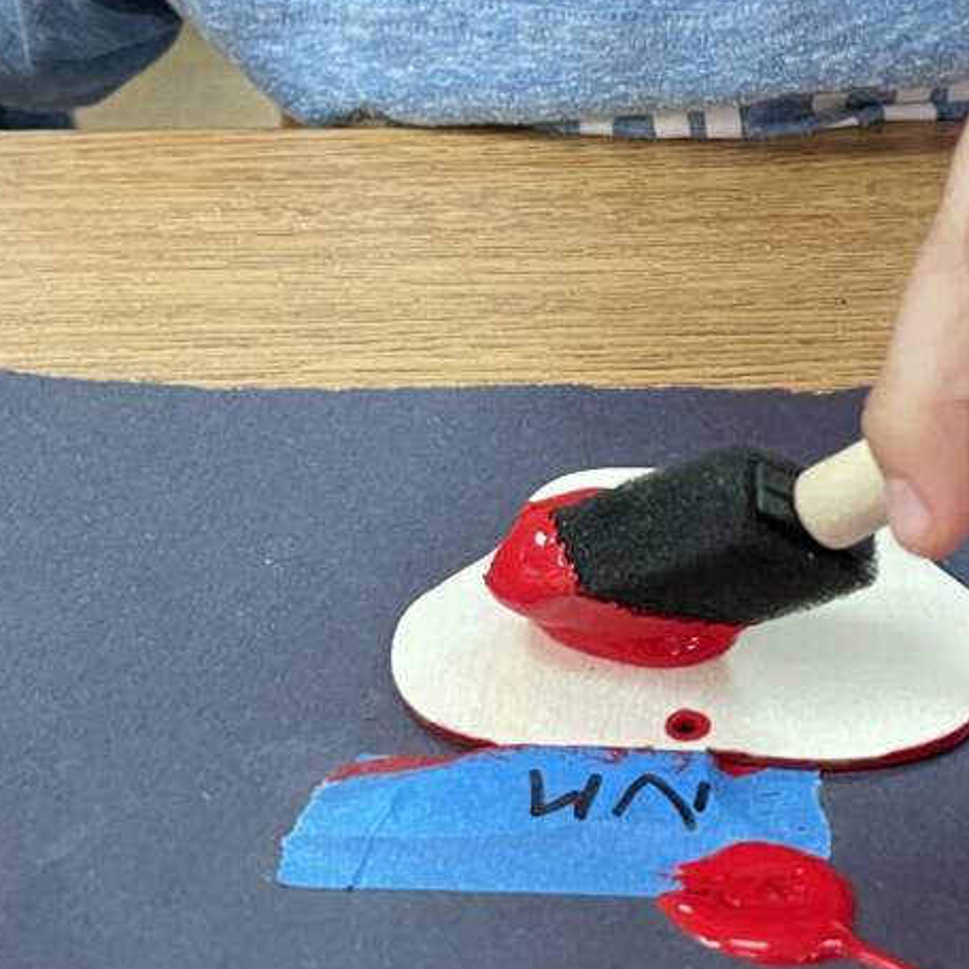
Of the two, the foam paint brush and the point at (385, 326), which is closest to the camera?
The foam paint brush.
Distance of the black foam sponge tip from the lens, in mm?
385 mm.
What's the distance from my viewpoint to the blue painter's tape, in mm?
376 mm.
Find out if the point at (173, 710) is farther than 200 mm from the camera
Yep.
